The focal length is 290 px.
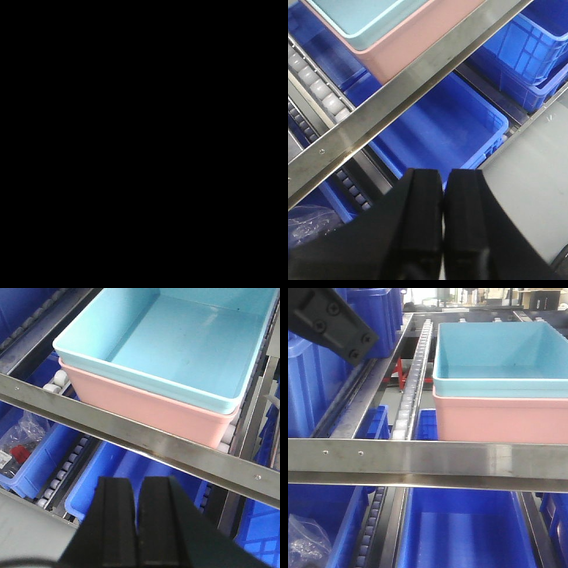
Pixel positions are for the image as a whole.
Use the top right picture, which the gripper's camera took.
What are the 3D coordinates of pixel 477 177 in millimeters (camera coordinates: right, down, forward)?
(18, 14, 108)

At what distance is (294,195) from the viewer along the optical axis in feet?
1.372

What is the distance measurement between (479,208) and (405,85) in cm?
37.4

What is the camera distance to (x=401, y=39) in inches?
14.74

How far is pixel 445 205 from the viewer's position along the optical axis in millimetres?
99

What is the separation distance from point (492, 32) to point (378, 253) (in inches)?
20.23

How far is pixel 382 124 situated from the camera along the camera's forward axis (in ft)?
1.537

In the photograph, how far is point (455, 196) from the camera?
9.7 cm

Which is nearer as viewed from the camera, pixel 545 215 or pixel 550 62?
pixel 550 62

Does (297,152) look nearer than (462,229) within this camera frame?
No

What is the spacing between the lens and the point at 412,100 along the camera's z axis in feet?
1.622

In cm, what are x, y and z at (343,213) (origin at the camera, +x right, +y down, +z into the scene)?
(-21.4, 18.6, 75.6)

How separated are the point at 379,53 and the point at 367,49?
0.020 metres

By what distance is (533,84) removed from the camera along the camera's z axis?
807 mm

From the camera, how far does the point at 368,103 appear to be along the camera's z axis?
414 millimetres

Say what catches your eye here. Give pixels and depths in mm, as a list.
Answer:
- pink box (417, 35): 390 mm

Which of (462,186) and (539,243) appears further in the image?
(539,243)

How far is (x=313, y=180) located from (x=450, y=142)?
2.131ft
